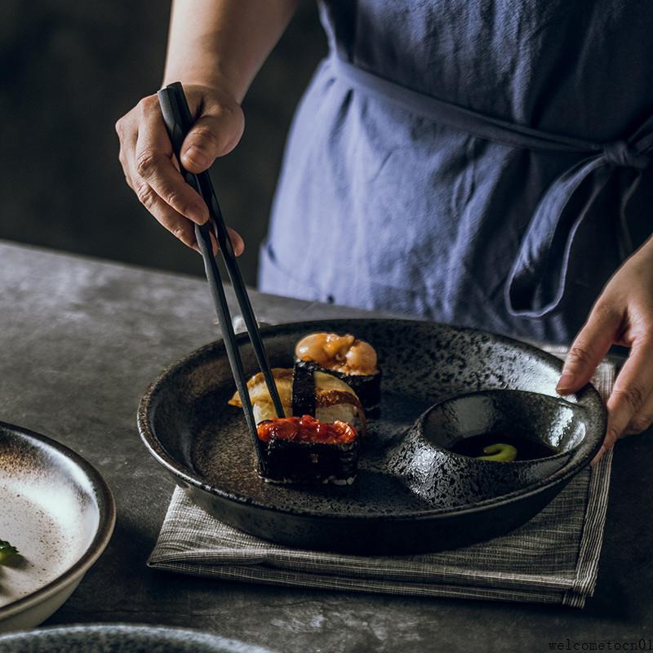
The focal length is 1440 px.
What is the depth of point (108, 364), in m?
1.010
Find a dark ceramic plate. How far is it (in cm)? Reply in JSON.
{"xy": [386, 456], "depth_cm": 85.5}
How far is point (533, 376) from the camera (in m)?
0.919
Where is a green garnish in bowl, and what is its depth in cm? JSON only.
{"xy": [499, 453], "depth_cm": 82.9}
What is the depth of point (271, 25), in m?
1.115
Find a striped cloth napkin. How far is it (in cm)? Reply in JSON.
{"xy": [445, 573], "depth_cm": 75.2}
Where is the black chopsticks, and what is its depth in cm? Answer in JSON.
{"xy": [212, 271], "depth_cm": 84.6}
